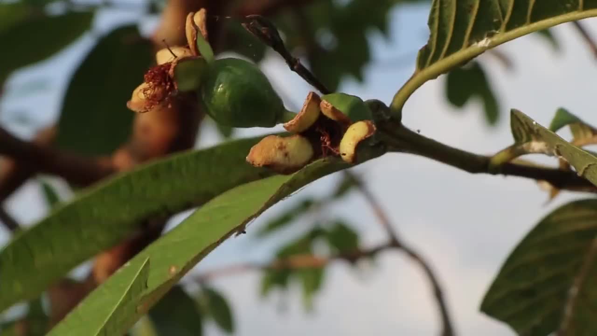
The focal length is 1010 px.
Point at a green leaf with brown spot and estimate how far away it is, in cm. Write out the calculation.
Position in the image: (198, 237)
Edge pixels: (53, 333), (335, 158)
Size in pixels = √((335 - 53)² + (333 - 158)²) = 332 px
Physical size ≈ 7.1 cm
Distance = focal length · physical size / size in pixels = 1010 · 7.1 / 332 = 21.6 cm
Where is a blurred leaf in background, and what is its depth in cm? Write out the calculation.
Position in the image: (103, 93)
Edge pixels: (77, 152), (134, 26)
Size in pixels = √((134 - 77)² + (152 - 26)²) = 138 px
Physical size ≈ 6.0 cm
Distance = focal length · physical size / size in pixels = 1010 · 6.0 / 138 = 43.9 cm
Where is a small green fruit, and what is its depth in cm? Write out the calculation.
Position in the image: (240, 95)
Edge pixels: (204, 73), (281, 119)
Size in pixels = √((281 - 204)² + (119 - 73)²) = 90 px
Physical size ≈ 1.8 cm
Distance = focal length · physical size / size in pixels = 1010 · 1.8 / 90 = 20.2 cm
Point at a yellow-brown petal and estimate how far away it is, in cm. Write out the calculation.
Position in the image: (281, 153)
Edge pixels: (247, 155), (313, 151)
Size in pixels = √((313 - 247)² + (155 - 151)²) = 66 px
Physical size ≈ 1.3 cm
Distance = focal length · physical size / size in pixels = 1010 · 1.3 / 66 = 19.9 cm
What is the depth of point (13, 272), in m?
0.259
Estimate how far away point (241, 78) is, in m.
0.197
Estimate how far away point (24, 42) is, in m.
0.440
